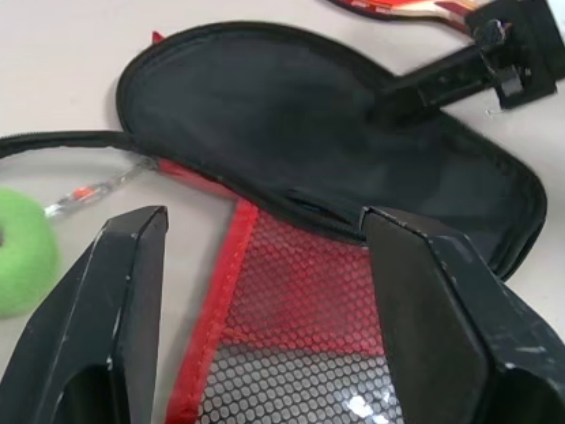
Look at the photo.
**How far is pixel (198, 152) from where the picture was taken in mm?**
295mm

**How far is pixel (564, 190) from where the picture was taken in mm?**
315mm

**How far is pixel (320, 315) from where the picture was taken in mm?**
225mm

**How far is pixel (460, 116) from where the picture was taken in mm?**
356mm

